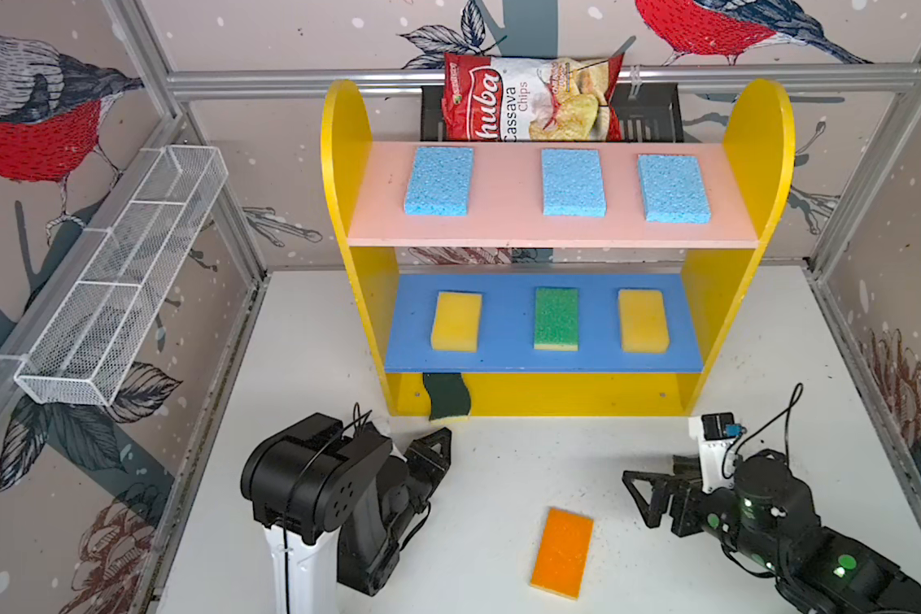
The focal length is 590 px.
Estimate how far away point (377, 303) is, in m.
0.817
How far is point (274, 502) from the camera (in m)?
0.532
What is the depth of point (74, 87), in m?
0.786
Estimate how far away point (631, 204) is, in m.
0.737
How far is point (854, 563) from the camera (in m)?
0.572
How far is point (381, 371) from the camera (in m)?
0.909
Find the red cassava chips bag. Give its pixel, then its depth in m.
(486, 98), 0.886 m
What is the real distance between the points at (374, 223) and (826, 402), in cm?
83.8
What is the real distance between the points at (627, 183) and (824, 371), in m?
0.585
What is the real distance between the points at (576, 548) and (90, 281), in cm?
73.5
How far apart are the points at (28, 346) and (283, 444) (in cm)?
33.7
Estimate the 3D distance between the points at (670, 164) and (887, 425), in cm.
66.4
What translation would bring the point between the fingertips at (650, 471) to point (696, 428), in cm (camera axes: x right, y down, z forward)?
3.6, -7.2, -8.0
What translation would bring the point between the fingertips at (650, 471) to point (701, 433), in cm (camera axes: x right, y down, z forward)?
4.1, -6.7, -8.4
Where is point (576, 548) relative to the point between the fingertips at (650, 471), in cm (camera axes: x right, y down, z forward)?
-9.3, 12.5, 5.5
